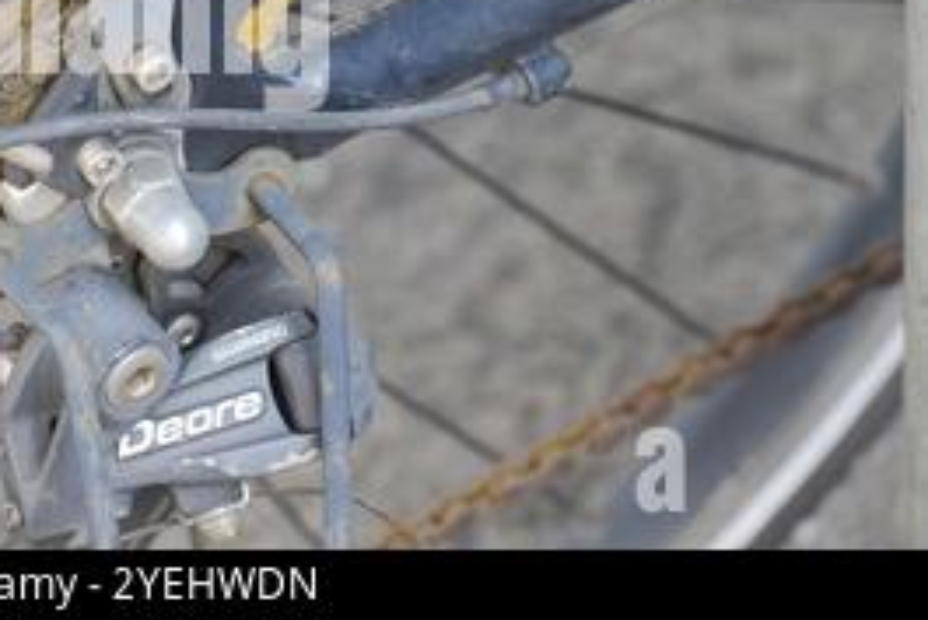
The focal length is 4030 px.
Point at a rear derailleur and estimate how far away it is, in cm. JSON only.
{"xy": [162, 348], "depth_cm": 73.0}
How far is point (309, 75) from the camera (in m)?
0.762
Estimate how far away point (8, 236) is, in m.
0.744
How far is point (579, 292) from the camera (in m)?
1.088
